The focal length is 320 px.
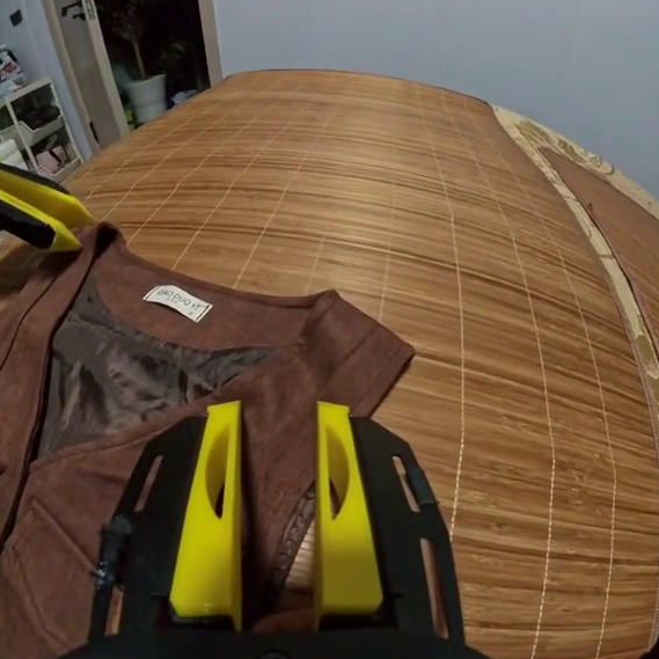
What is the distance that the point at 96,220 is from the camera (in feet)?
1.233

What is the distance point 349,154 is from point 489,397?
0.436 metres

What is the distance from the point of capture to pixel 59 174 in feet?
6.575

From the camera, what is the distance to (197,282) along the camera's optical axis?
0.294 metres

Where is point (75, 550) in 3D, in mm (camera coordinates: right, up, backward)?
(-168, -136, -134)

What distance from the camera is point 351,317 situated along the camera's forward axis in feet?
0.833

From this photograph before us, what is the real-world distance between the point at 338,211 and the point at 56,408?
1.173 ft

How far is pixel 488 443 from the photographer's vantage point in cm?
21.4

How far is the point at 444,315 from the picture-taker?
0.289m

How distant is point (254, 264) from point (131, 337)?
0.441 ft

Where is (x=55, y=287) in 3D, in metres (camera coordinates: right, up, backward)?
(-0.301, 0.069, -0.287)

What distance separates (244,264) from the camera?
31.4cm

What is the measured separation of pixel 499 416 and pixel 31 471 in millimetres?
372

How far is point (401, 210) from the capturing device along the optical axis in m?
0.400

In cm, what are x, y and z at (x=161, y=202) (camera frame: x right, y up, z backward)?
(-21.6, 18.5, -39.7)

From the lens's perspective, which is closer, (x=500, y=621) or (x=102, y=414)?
(x=500, y=621)

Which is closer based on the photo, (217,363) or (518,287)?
(217,363)

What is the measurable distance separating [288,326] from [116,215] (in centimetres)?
32.0

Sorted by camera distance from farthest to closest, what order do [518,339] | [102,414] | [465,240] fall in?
[465,240], [518,339], [102,414]

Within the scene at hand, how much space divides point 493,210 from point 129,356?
0.487 metres

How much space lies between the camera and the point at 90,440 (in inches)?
7.39

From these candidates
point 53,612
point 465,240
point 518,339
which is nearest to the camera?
point 53,612
